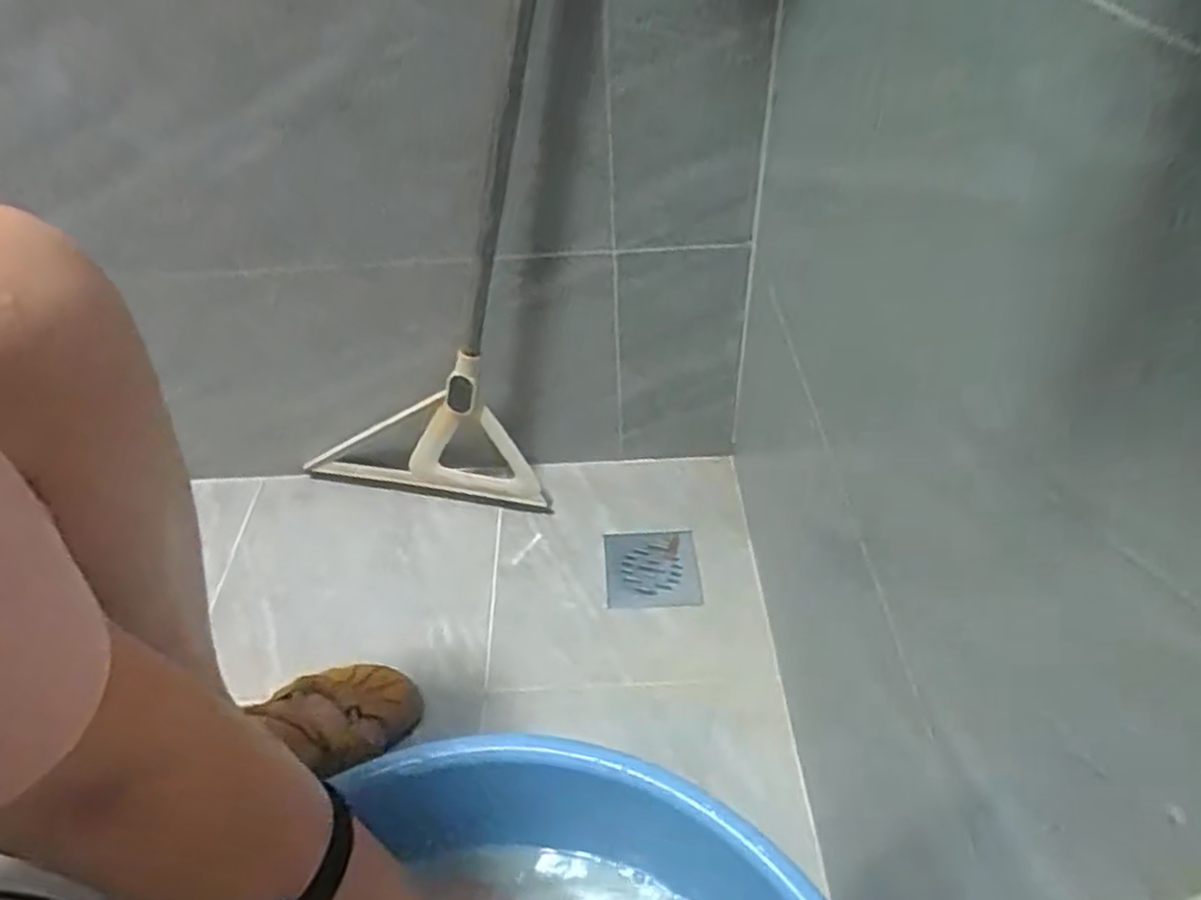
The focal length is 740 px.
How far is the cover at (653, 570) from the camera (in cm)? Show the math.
Edge pixels: (605, 570), (698, 570)
Real size ~ 10.2 cm
Apparent size = 698 - 605 = 93 px
Distance = focal length * real size / apparent size = 740 * 10.2 / 93 = 81.2 cm
